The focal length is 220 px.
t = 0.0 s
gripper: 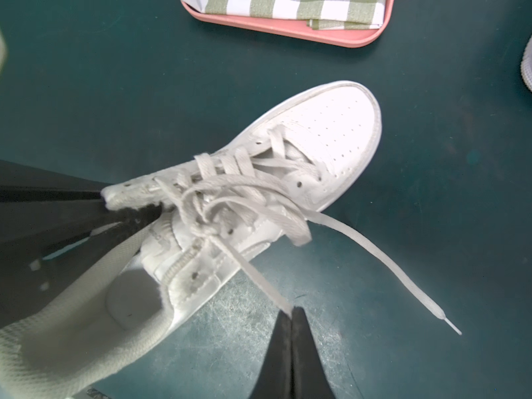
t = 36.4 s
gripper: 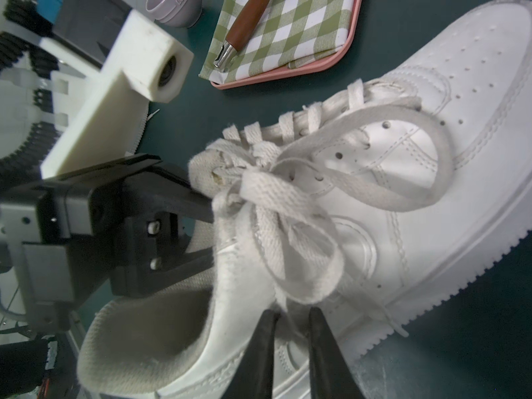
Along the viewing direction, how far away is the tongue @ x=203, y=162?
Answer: about 0.120 meters
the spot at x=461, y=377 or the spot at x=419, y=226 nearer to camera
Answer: the spot at x=419, y=226
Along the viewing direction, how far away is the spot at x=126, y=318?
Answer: about 0.126 meters
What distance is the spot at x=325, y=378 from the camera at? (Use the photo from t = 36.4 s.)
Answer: about 0.065 meters
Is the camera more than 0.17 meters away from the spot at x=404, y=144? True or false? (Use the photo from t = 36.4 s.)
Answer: false
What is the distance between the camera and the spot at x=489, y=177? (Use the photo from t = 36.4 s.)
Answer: about 0.088 meters
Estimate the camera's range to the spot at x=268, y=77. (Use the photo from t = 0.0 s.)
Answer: about 0.238 meters
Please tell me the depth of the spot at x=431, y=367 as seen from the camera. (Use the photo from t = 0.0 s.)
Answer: about 0.189 meters
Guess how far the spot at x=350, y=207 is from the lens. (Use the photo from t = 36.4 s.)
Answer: about 0.103 meters
